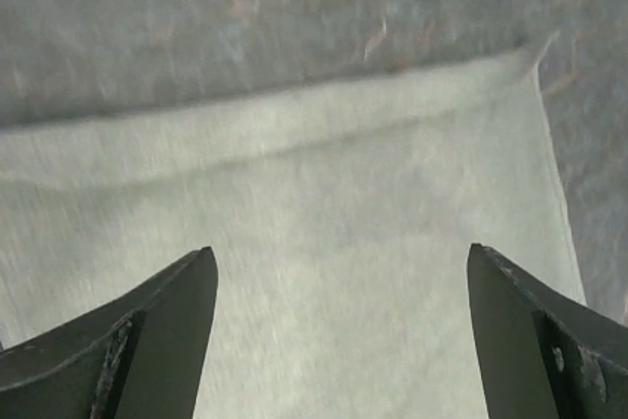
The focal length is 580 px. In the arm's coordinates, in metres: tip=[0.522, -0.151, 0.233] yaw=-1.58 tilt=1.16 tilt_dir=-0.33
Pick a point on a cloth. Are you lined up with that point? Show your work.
Cloth: pixel (340, 199)
Where the gripper would land, going straight down: (117, 278)
Offset right in the image ≈ 0.151 m
Offset up in the image ≈ 0.057 m
Image right, in the arm's axes = (cos(yaw), sin(yaw)) = (cos(-1.58), sin(-1.58)) = (-0.009, -1.000)
Image up, in the arm's axes = (-sin(yaw), cos(yaw)) = (1.000, -0.009)
Move = offset right × image right + offset up × image up = 0.151 × (-0.009, -1.000) + 0.057 × (1.000, -0.009) = (0.056, -0.152) m
Target = tip + move = (0.522, -0.151) + (0.056, -0.152) = (0.578, -0.303) m
Length of the move = √(0.056² + (-0.152)²) = 0.162 m
Lined up (within 0.02 m)? 0.162 ≥ 0.02, so no
